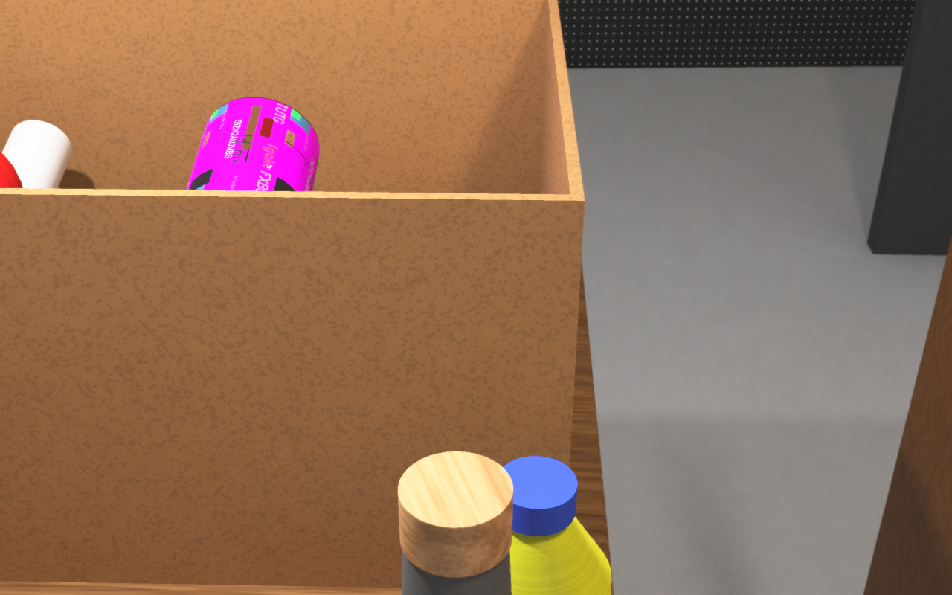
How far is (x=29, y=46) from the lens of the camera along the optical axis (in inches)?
29.22

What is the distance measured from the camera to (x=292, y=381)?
51.5 centimetres

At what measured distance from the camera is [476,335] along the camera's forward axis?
0.500 meters

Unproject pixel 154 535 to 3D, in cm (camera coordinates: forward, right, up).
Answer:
(56.5, -16.0, -11.8)

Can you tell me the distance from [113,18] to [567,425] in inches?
16.48

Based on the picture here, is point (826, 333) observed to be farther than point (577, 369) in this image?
Yes

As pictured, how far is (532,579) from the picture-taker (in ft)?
1.375

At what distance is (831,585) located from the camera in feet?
5.377

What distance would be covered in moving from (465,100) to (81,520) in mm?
361

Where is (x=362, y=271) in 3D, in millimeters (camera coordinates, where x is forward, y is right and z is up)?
(485, -48, 11)

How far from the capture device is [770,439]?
6.329ft

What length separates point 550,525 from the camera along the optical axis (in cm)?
41.4

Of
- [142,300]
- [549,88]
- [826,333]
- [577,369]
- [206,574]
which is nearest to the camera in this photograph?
[142,300]

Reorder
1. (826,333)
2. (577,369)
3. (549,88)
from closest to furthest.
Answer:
1. (549,88)
2. (577,369)
3. (826,333)

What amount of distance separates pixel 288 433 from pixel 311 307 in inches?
2.78

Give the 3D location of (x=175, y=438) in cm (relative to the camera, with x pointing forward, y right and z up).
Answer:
(53.3, -14.1, -6.6)

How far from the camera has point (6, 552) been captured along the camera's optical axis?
0.573 meters

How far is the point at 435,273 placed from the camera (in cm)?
48.4

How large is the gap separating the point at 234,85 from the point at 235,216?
30.6 cm

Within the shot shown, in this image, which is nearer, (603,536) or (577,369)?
(603,536)

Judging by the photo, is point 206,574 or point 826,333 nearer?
point 206,574

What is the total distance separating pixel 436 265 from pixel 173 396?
0.140 metres

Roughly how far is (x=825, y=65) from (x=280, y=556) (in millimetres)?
3273
